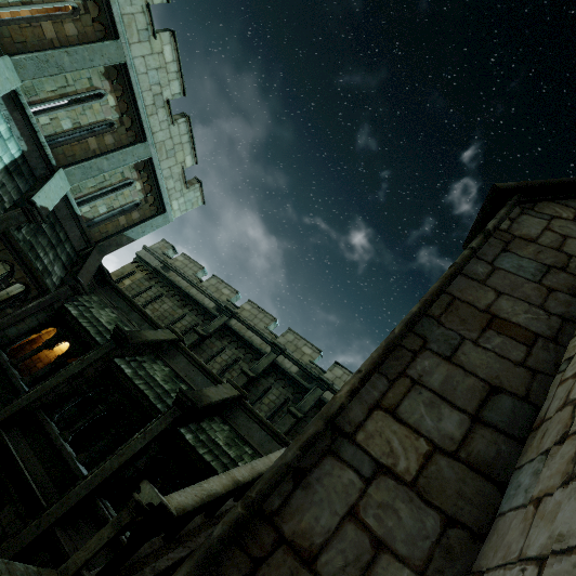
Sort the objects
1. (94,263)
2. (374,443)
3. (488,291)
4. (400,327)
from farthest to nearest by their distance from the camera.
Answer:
(94,263)
(488,291)
(400,327)
(374,443)

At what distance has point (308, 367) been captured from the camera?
16.0 meters

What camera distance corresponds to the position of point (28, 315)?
12.2 meters

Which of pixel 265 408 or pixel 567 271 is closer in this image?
pixel 567 271

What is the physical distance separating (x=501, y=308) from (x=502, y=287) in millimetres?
277

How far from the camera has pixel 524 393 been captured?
93.4 inches

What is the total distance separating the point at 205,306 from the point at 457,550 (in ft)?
58.7

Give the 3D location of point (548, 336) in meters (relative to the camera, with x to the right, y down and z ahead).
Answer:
(2.07, 0.40, 2.74)

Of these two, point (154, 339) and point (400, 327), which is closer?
point (400, 327)

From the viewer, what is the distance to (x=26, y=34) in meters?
10.2

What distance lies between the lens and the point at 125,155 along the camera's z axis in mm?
13587

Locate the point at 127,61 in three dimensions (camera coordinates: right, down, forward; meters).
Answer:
(-5.44, -7.59, 12.22)

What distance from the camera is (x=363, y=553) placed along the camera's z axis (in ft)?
5.52

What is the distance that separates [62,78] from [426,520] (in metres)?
14.5

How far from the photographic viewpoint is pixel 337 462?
2011 mm

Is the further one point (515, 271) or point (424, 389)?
point (515, 271)

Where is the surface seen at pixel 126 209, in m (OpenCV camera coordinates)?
(-6.91, -3.27, 15.00)

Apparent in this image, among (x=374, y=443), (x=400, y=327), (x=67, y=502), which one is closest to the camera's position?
(x=374, y=443)

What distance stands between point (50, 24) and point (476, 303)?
13.7m

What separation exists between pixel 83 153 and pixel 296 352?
38.7ft

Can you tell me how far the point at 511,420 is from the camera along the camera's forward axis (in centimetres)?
223

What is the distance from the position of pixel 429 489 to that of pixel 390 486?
0.73 feet

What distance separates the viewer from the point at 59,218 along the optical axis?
42.5 feet
